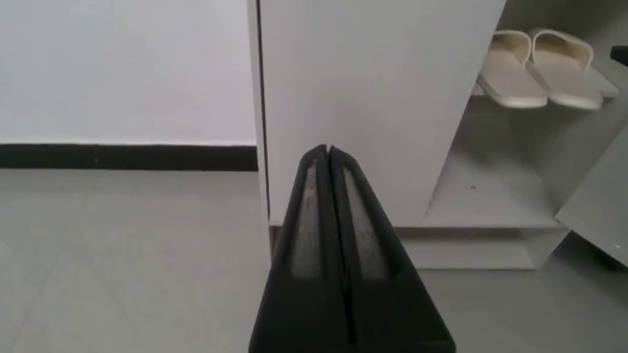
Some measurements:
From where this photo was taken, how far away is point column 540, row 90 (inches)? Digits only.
18.7
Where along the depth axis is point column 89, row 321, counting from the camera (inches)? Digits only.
22.9
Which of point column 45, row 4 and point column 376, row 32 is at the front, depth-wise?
point column 376, row 32
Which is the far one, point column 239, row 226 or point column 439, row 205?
point column 239, row 226
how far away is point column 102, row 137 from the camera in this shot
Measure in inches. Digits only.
29.0
